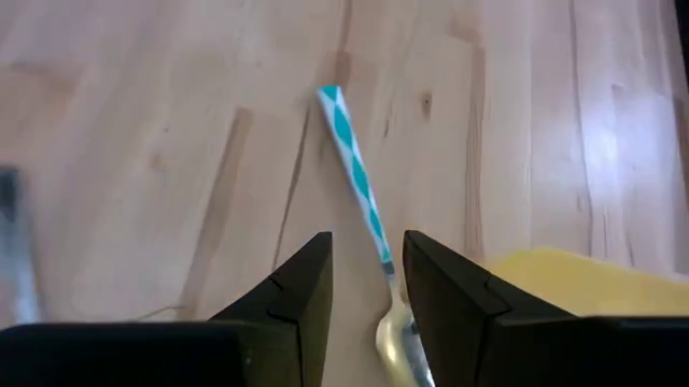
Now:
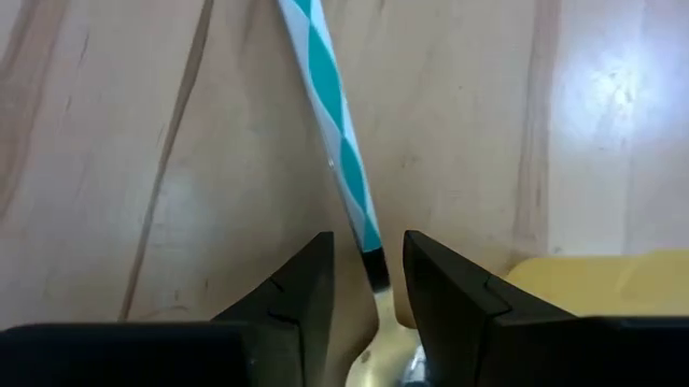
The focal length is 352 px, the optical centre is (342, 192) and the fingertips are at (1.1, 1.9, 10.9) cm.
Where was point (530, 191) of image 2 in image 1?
[471, 228]
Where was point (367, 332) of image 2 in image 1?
[384, 308]
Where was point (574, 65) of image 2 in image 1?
[491, 143]
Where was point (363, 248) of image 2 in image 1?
[382, 261]
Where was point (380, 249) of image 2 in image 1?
[390, 258]
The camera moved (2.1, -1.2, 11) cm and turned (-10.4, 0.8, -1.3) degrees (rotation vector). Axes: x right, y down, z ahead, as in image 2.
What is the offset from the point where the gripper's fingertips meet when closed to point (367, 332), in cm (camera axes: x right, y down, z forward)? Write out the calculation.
Same point in image 1: (384, 308)
Lens distortion: small
With the camera's turn undone = (384, 308) rotated by (10.4, -0.8, 1.3) degrees = (376, 241)
Shift in y = 241 - 332 = -91 px
Pixels from centre = 241 - 192 = 49 px
Depth = (focal length × move down - pixels from centre × move ahead) / shift = (352 × (-1.2) - 49 × 11) / (-91) = (-422.4 - 539) / (-91) = -961.4 / (-91) = 10.6 cm
Right of the camera = (x - centre x) × depth / focal length = (367 - 342) × 10.6 / 352 = 0.8 cm
Down from the camera = (y - centre y) × depth / focal length = (332 - 192) × 10.6 / 352 = 4.2 cm
From the fingertips = (right, down, depth) - fingertips = (0.8, 4.2, 10.6) - (1.1, 1.9, 10.9) = (-0.3, 2.3, -0.3) cm
Is that point where the fingertips would close? no
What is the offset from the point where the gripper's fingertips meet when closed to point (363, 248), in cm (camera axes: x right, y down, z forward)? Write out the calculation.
Same point in image 1: (382, 261)
Lens distortion: small
With the camera's turn undone = (382, 261) rotated by (10.4, -0.8, 1.3) degrees = (375, 197)
Shift in y = 197 - 248 = -51 px
Pixels from centre = 197 - 192 = 5 px
Depth = (focal length × move down - pixels from centre × move ahead) / shift = (352 × (-1.2) - 5 × 11) / (-51) = (-422.4 - 55) / (-51) = -477.4 / (-51) = 9.4 cm
Right of the camera = (x - centre x) × depth / focal length = (363 - 342) × 9.4 / 352 = 0.6 cm
Down from the camera = (y - centre y) × depth / focal length = (248 - 192) × 9.4 / 352 = 1.5 cm
From the fingertips = (right, down, depth) - fingertips = (0.6, 1.5, 9.4) - (1.1, 1.9, 10.9) = (-0.5, -0.4, -1.5) cm
Is that point where the fingertips would close? yes
